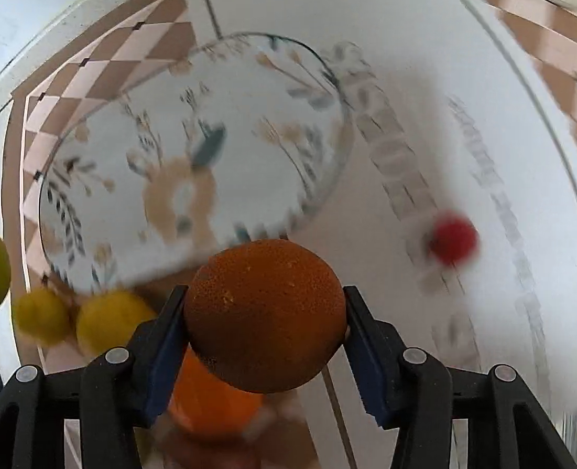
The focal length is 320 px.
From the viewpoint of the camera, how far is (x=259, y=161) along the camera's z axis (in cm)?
21.5

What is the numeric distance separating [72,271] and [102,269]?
0.101ft

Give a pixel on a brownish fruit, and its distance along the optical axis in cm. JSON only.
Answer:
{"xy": [215, 467], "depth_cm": 15.6}

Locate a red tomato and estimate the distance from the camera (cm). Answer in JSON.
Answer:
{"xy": [453, 242], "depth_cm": 17.1}

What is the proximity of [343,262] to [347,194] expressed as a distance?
1.73 inches

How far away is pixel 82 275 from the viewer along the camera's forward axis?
0.223 metres

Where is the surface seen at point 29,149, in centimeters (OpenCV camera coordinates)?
(-31.5, -9.8, 29.1)

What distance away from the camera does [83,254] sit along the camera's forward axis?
23.6 cm

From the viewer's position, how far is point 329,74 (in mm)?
189

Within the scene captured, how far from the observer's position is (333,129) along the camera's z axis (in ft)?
0.633

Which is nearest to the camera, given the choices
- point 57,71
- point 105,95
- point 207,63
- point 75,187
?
point 207,63

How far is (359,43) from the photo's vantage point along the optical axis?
219 millimetres

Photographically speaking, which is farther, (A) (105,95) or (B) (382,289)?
(A) (105,95)

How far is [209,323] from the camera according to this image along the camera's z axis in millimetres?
90

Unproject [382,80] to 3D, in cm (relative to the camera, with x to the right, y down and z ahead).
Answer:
(7.1, -11.2, 21.2)

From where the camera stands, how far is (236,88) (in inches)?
8.87

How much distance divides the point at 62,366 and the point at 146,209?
0.192 m

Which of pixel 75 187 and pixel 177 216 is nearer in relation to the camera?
pixel 177 216

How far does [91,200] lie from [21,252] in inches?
5.62
